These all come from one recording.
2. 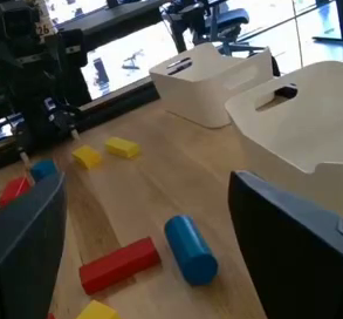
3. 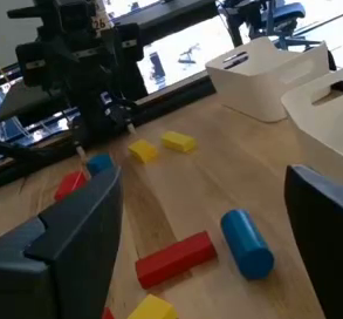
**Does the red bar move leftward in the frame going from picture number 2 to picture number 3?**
No.

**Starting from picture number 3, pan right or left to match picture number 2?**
Right.

